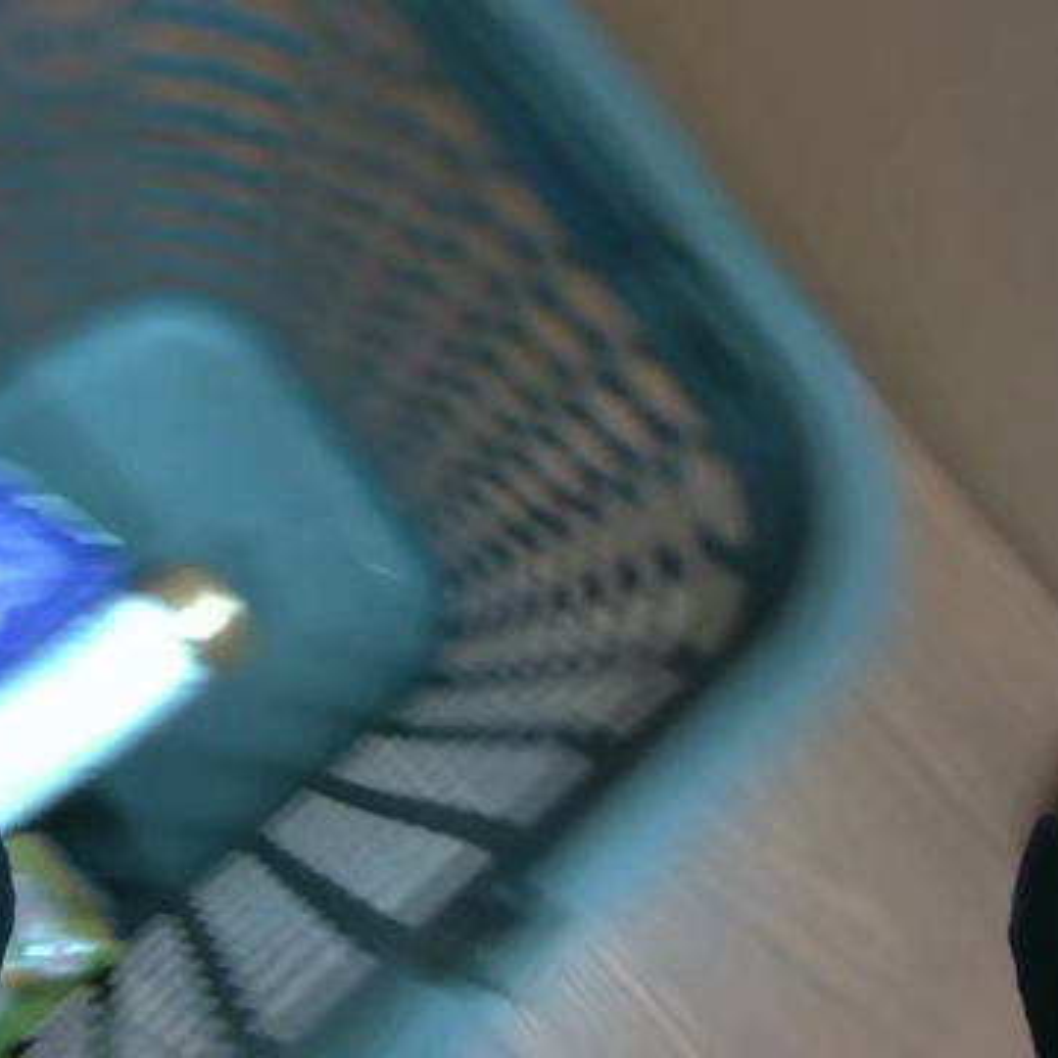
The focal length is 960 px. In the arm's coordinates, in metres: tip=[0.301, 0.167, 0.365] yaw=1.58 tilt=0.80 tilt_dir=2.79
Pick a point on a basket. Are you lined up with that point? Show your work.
Basket: at (318, 274)
Going straight down, the gripper lands at: (207, 819)
Offset right in the image ~ 0.019 m
Offset up in the image ~ 0.218 m
Image right, in the arm's axes = (cos(yaw), sin(yaw)) = (cos(1.58), sin(1.58)) = (-0.009, 1.000)
Image up, in the arm's axes = (-sin(yaw), cos(yaw)) = (-1.000, -0.009)
Move = offset right * image right + offset up * image up = 0.019 * (-0.009, 1.000) + 0.218 * (-1.000, -0.009) = (-0.218, 0.017) m
Target = tip + move = (0.301, 0.167) + (-0.218, 0.017) = (0.083, 0.184) m
Distance to move = sqrt((-0.218)**2 + 0.017**2) = 0.219 m
Lined up (within 0.02 m)? 0.219 >= 0.02, so no
